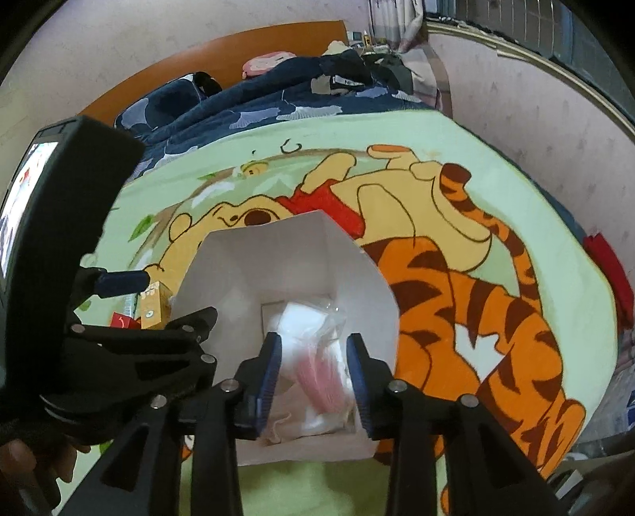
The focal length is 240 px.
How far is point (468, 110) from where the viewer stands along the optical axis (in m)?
0.949

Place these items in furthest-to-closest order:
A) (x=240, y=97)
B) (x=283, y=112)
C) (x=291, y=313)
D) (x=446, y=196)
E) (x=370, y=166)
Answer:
(x=240, y=97) → (x=283, y=112) → (x=370, y=166) → (x=446, y=196) → (x=291, y=313)

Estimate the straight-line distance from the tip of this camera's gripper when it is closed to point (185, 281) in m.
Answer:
0.125

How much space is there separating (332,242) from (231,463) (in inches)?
7.57

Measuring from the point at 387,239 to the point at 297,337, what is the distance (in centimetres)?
23.9

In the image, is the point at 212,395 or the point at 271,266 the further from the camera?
the point at 271,266

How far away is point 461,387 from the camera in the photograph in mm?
269

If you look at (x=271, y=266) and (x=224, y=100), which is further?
(x=224, y=100)

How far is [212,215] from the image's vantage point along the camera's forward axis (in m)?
0.491

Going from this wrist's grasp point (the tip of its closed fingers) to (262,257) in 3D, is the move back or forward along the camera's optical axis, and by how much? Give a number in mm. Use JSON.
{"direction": "forward", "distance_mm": 111}

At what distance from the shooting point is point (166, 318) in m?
0.348

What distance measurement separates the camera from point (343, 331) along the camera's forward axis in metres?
0.302

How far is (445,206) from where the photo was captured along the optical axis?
0.453m

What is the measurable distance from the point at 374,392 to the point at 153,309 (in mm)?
389

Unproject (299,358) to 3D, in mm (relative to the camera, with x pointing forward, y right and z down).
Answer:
(284, -16, 102)

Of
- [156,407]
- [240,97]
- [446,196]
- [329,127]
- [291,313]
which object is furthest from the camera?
[240,97]

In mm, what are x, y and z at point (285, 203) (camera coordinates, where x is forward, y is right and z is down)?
(482, -55, -143)

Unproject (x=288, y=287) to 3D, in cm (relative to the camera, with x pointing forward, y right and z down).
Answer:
(31.1, -3.0, 1.8)

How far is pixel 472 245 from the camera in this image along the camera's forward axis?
1.287 feet

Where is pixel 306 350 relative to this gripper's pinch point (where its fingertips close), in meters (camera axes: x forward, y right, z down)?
(0.158, -0.008, 0.056)

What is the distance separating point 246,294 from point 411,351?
0.765ft

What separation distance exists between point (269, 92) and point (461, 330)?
126.3 cm

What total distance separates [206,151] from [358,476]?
0.893 meters

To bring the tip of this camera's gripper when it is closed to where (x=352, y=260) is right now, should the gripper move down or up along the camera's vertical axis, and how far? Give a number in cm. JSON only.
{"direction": "up", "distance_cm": 4.8}

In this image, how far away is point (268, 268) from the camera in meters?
0.260

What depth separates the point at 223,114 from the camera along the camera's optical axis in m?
0.892

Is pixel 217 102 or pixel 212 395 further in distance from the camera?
pixel 217 102
